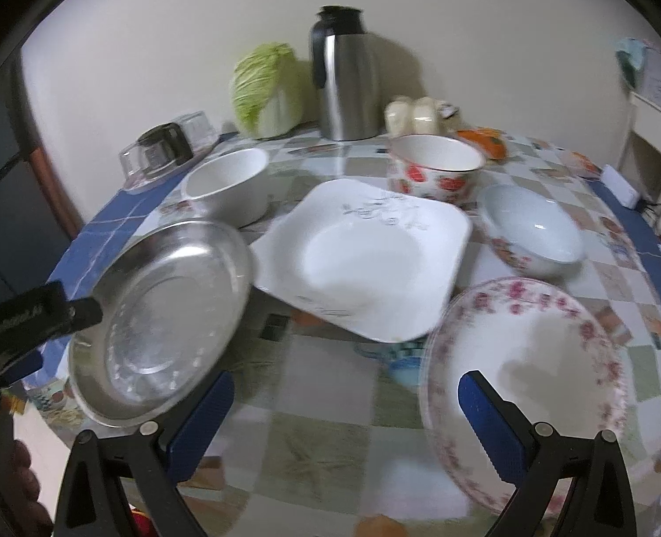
Length of the straight line joining the steel thermos at (346, 70) and the floral round plate at (528, 378) in cm? Roughly is fine. Use a full sentence. The estimated distance from the floral round plate at (528, 378) to the steel thermos at (346, 70) is 50 cm.
Checking: how far is the orange packet at (484, 138) from the floral bowl at (533, 232) in cm? Roughly is fine. Use a full sentence. Measured point to point, the orange packet at (484, 138) and the floral bowl at (533, 232) are 25 cm apart.
From the camera, how far is the floral round plate at (528, 378) in cm? Roughly is fine. Use a full sentence. In this image, the depth of the floral round plate at (528, 378) is roughly 14 cm.
What's the distance to the spot at (529, 221) from the camera position in cm? Roughly is fine. Tell me briefly. The scene depth at the spot at (529, 221) is 22 cm.
Which is nearer to the camera, would you say: the orange packet at (484, 138) or the white square plate at (366, 254)? Use a full sentence. Depth-wise, of the orange packet at (484, 138) and the white square plate at (366, 254), the nearer is the white square plate.
Which is the more faraway one, the spot at (141, 382) or the cabbage at (269, 92)? Use a full sentence. Of the spot at (141, 382) and the cabbage at (269, 92), the one farther from the camera is the cabbage at (269, 92).
40 cm: is the spot at (367, 397) farther than that from the camera? Answer yes or no. no
Where along the depth axis is the steel thermos at (346, 70), counting from the camera in cm? Roughly is fine. Use a full sentence. The steel thermos at (346, 70) appears at a camera distance of 38 cm.
